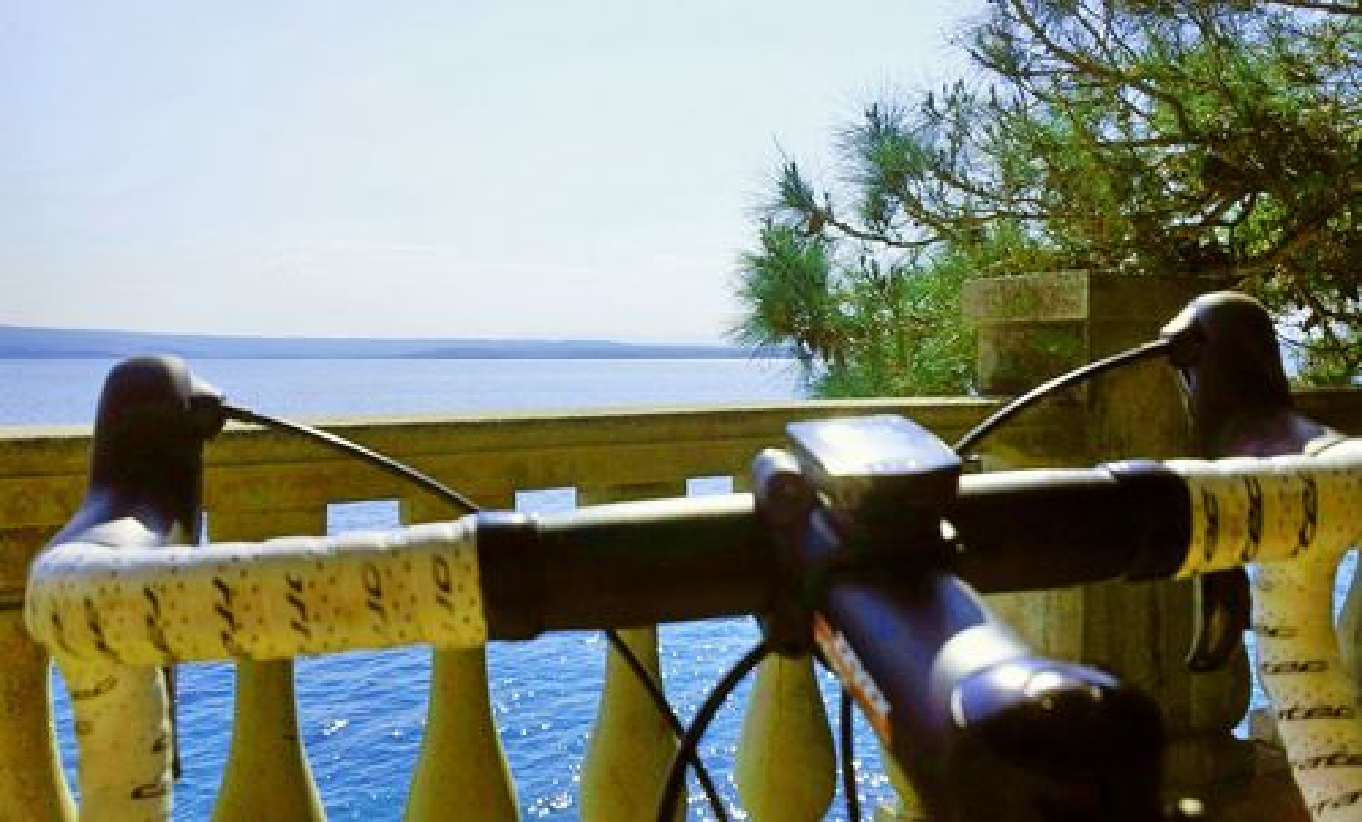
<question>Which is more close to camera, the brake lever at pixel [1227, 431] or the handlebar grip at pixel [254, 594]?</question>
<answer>handlebar grip</answer>
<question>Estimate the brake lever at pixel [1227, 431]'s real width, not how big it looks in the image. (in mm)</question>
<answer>44</answer>
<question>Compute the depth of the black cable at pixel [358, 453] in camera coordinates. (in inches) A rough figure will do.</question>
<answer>23</answer>
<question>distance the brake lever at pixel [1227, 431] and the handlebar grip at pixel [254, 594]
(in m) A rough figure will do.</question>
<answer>0.33</answer>
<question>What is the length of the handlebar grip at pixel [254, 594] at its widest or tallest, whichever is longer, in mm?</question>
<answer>127</answer>
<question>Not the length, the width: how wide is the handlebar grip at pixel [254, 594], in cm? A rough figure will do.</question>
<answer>3</answer>
